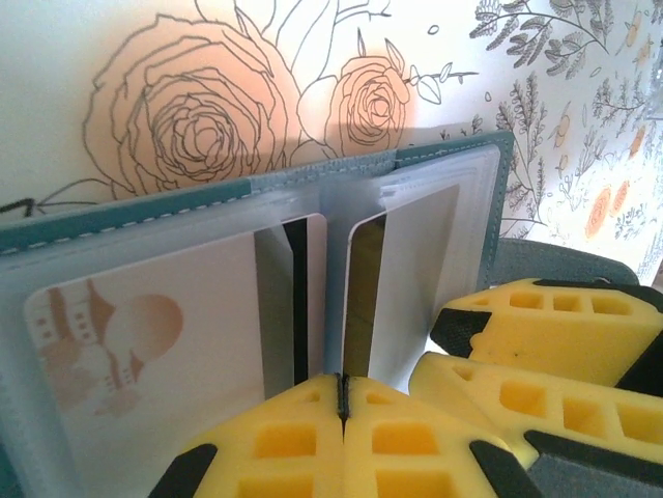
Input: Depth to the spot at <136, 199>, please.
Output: 6.7 centimetres.
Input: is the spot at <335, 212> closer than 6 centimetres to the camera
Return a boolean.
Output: False
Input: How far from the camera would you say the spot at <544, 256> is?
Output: 16.2 centimetres.
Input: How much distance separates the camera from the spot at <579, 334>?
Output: 11.9 centimetres.
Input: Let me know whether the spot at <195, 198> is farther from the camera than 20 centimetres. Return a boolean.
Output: False
